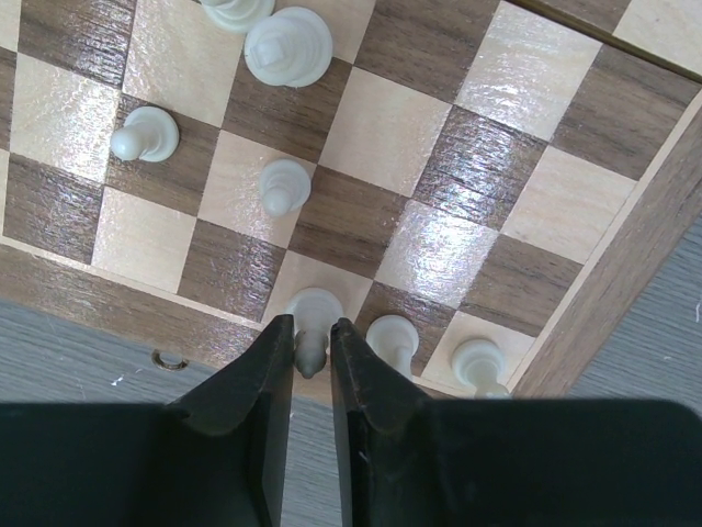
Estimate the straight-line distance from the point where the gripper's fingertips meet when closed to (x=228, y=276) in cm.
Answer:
3.4

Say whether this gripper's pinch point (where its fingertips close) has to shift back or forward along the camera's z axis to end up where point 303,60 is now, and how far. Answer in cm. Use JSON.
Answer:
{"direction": "back", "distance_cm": 5.0}

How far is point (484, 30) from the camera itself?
0.13 m

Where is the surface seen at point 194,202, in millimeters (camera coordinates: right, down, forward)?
(-50, -19, 148)

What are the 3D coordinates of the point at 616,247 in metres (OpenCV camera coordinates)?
(0.084, -0.005, 0.156)

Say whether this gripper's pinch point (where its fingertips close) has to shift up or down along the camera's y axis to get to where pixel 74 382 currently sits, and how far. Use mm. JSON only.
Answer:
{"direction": "down", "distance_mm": 34}

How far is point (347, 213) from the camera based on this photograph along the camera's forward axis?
15.0 centimetres

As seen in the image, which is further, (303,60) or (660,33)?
(660,33)

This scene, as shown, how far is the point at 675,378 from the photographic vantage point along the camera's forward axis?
20.7 cm

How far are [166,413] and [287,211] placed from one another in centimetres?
10.9

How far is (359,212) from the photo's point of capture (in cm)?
15.0

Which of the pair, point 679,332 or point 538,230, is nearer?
point 538,230

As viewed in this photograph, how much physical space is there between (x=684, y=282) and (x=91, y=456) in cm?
21.6

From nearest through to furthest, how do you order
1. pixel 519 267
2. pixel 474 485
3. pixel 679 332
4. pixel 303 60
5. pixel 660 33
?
pixel 474 485
pixel 303 60
pixel 660 33
pixel 519 267
pixel 679 332

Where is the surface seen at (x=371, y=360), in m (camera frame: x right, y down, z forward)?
(0.004, 0.021, 0.103)

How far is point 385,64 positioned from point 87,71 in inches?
3.37

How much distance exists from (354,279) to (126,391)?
12.5cm

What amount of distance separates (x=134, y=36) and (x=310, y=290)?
3.61 inches

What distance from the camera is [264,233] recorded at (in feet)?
0.50

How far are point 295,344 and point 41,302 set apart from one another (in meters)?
0.10

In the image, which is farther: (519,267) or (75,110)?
(519,267)

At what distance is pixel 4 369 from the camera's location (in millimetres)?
201

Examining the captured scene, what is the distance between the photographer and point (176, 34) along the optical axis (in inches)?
5.06

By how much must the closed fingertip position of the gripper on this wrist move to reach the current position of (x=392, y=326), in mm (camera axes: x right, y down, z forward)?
(27, 1, 13)

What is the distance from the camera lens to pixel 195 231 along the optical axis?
152mm

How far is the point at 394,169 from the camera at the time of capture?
145 millimetres

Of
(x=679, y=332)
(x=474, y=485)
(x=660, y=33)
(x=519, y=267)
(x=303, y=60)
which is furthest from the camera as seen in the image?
(x=679, y=332)
